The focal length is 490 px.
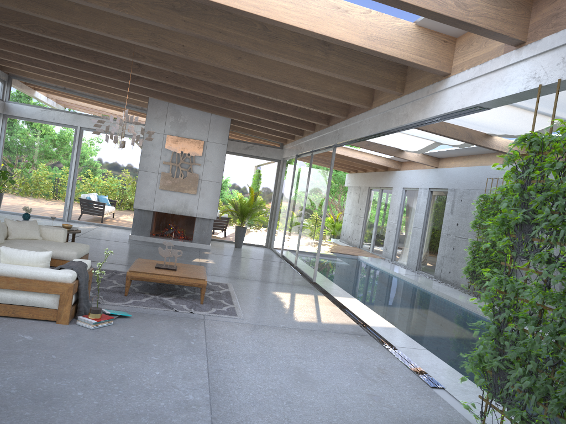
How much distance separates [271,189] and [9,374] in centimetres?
1141

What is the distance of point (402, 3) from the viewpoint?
3777mm

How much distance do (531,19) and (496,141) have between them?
21.0ft

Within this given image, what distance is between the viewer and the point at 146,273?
645 cm

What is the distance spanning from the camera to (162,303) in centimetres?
627

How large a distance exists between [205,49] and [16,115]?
8887 millimetres

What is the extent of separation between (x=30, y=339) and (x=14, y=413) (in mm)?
1417

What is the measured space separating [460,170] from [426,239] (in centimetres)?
241

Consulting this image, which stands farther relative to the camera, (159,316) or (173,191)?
(173,191)

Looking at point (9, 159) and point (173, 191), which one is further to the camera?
point (9, 159)

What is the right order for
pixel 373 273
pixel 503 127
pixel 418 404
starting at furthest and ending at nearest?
pixel 373 273, pixel 503 127, pixel 418 404

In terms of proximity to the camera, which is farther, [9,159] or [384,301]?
[9,159]

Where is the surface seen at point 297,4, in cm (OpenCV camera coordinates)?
(14, -202, 478)

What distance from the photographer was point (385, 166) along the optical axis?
55.2ft

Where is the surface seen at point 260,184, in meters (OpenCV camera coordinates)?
(-0.69, -0.84, 14.69)

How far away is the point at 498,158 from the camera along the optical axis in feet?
37.5

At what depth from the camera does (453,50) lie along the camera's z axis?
5093 mm

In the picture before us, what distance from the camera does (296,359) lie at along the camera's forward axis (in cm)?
497

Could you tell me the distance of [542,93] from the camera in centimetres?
391

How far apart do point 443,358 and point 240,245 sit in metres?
8.26

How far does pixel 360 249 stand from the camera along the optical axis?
61.8 feet

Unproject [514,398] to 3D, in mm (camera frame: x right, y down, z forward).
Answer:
(1604, 1298, 3400)

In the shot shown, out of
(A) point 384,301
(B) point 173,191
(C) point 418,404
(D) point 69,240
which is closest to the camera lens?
(C) point 418,404
